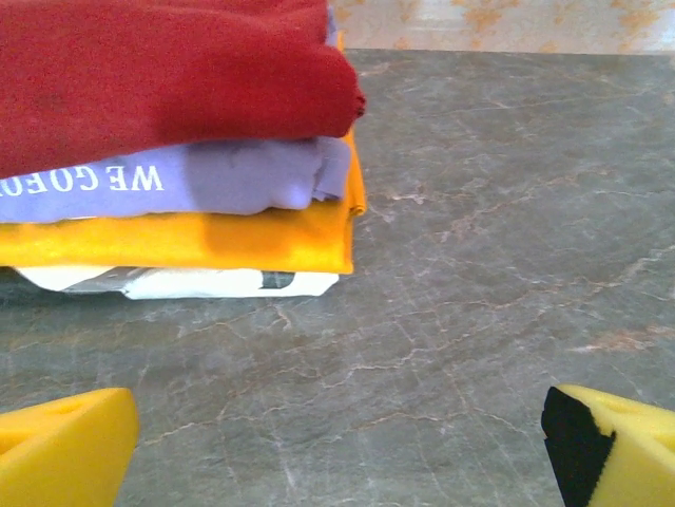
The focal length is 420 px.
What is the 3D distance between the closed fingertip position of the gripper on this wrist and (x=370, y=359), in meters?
0.09

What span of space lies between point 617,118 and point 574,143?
0.182 feet

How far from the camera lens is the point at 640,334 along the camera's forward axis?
0.608 ft

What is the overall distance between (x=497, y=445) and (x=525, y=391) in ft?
0.09

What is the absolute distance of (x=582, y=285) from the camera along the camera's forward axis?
20.4 centimetres

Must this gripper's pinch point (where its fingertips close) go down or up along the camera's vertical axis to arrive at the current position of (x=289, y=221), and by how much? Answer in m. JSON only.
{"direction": "up", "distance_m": 0.048}

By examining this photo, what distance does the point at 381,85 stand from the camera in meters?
0.34

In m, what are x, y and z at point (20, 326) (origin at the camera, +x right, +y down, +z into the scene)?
(-0.143, 0.033, 0.189)

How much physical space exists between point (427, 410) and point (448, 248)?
0.09 meters

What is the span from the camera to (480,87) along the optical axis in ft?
1.12

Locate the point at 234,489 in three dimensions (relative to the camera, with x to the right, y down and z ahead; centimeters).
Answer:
(-3.4, 8.3, 14.5)

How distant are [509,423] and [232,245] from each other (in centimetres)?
12.9

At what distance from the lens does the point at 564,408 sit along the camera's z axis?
0.278 feet

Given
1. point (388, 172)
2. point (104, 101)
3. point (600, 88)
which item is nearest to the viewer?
point (104, 101)

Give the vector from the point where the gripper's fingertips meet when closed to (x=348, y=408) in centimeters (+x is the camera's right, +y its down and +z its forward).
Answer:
(0.5, 2.6, 7.0)

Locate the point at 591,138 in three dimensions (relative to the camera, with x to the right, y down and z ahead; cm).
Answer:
(18.3, -8.2, 29.0)

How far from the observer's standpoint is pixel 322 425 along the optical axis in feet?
0.52

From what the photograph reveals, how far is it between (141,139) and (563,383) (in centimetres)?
18.3

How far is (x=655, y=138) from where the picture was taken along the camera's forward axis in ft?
0.95

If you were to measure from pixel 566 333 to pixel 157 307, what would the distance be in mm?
189

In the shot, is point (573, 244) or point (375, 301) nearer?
point (375, 301)

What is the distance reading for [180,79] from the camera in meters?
0.12

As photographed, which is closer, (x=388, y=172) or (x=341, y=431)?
(x=341, y=431)

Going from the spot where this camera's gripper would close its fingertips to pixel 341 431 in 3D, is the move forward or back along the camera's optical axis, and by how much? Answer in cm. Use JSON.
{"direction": "forward", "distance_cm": 6.4}

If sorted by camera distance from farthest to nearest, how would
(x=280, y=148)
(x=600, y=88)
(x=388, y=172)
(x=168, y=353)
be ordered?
(x=600, y=88)
(x=388, y=172)
(x=168, y=353)
(x=280, y=148)

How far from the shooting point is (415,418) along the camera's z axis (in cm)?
16.1

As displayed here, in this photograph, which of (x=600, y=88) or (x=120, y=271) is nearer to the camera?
(x=120, y=271)
